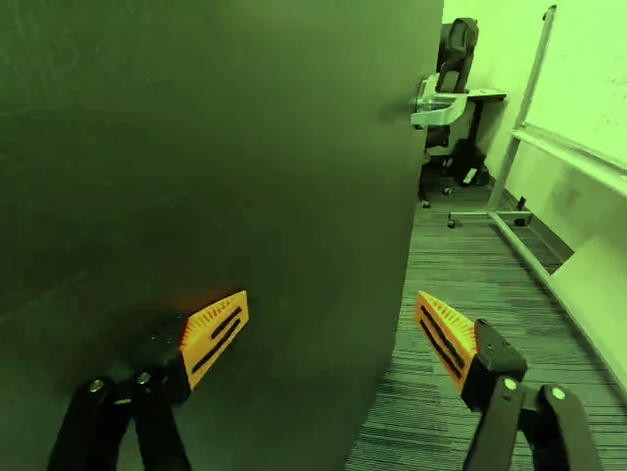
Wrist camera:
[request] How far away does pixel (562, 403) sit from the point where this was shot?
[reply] Approx. 91 millimeters.
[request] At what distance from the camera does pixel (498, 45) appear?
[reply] Approx. 2072 millimeters.
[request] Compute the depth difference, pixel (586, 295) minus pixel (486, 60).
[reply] Approx. -1181 millimeters.
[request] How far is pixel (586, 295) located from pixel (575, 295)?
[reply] Approx. 53 millimeters.
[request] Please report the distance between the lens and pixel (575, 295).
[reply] Approx. 1082 millimeters.
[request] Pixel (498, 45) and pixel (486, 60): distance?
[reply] Approx. 145 millimeters.
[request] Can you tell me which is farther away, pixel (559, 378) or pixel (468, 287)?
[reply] Pixel (468, 287).
